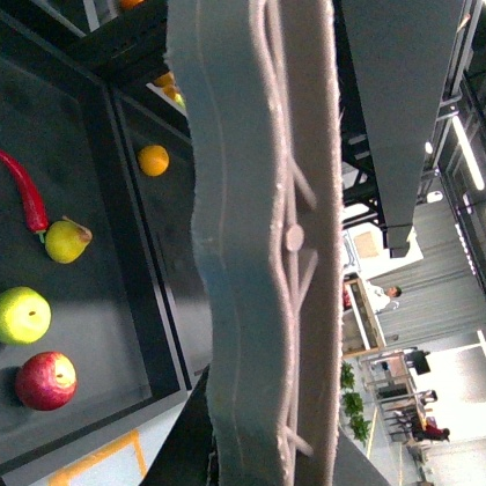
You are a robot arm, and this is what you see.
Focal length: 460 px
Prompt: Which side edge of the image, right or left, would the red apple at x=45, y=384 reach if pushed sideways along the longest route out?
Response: Right.

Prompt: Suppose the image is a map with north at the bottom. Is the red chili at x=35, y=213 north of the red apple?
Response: No.

